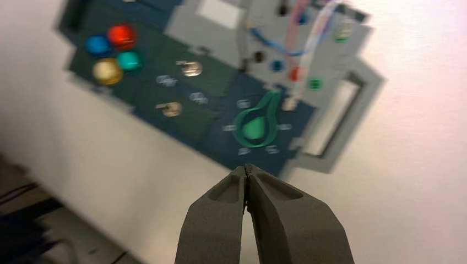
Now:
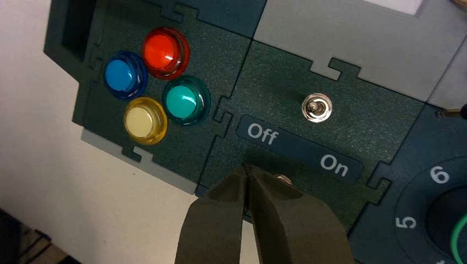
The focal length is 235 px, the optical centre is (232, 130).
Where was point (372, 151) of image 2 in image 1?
[216, 91]
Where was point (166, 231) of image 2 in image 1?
[116, 164]
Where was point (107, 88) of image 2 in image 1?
[86, 51]
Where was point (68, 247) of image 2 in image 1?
[41, 178]
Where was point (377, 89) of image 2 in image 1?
[219, 62]
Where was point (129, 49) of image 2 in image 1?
[104, 32]
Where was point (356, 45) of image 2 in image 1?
[210, 40]
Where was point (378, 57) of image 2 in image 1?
[219, 47]
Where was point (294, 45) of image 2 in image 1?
[184, 38]
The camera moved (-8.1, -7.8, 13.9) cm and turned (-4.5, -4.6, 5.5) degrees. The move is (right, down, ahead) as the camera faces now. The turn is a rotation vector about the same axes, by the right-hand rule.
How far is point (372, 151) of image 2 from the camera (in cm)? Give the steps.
Same point in image 1: (216, 91)
Lens distortion: small
Without the rotation = (216, 91) rotated by (4.5, 4.6, -5.5) degrees = (230, 73)
Shift in x = 230 - 372 = -142 px
Pixels from centre = 230 - 232 = -2 px
Depth = (focal length * move right - pixels from centre * move ahead) / shift = (235 * (-8.1) - (-2) * 13.9) / (-142) = (-1903.5 - (-27.8)) / (-142) = -1875.7 / (-142) = 13.2 cm
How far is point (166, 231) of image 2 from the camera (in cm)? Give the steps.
Same point in image 1: (116, 164)
Lens distortion: small
Without the rotation = (116, 164) rotated by (4.5, 4.6, -5.5) degrees = (142, 154)
Shift in y = 154 - 231 = -77 px
Pixels from centre = 154 - 130 = 24 px
Depth = (focal length * move down - pixels from centre * move ahead) / shift = (235 * (-7.8) - 24 * 13.9) / (-77) = (-1833 - 333.6) / (-77) = -2166.6 / (-77) = 28.1 cm
